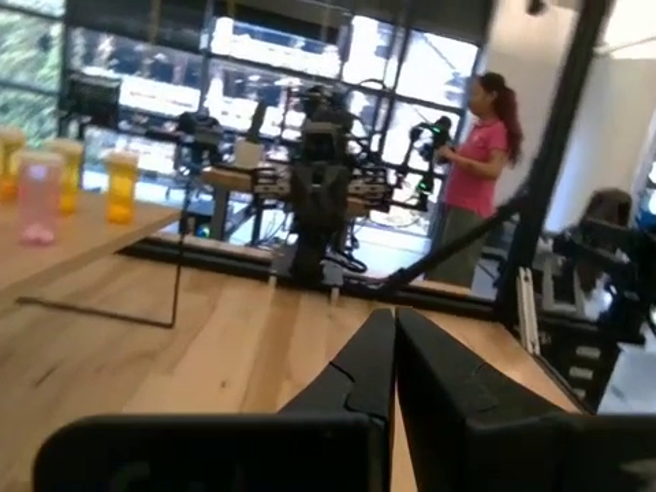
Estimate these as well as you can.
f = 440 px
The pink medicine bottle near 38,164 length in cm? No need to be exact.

6 cm

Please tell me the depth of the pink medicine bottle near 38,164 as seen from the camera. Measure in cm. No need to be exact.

29 cm

